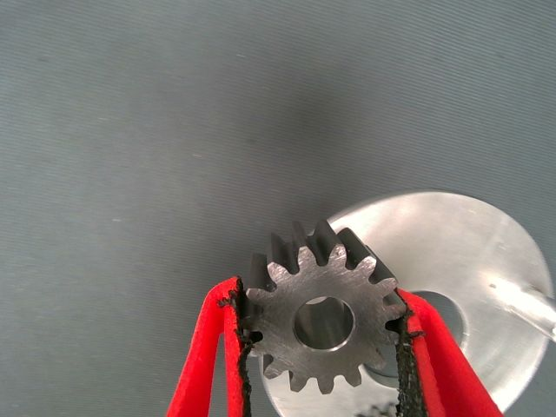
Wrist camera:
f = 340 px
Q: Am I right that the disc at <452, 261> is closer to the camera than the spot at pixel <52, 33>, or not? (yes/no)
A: No.
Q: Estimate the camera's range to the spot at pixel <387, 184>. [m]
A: 0.137
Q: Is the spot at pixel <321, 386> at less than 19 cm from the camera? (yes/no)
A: Yes.
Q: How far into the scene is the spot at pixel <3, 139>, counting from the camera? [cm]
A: 11.6
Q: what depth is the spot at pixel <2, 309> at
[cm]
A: 13.0
